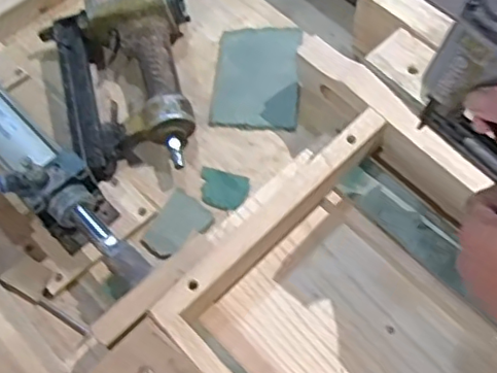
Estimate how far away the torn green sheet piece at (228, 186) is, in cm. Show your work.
Edges: (200, 189), (250, 189)
True size ≈ 5.0 cm
Size in pixels = 250 - 200 = 50 px
Focal length ≈ 600 px
Distance = focal length × true size / size in pixels = 600 × 5.0 / 50 = 60.0 cm
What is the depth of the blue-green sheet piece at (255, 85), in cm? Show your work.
Edges: (255, 28), (255, 129)
True size ≈ 11.2 cm
Size in pixels = 129 - 28 = 101 px
Distance = focal length × true size / size in pixels = 600 × 11.2 / 101 = 66.5 cm
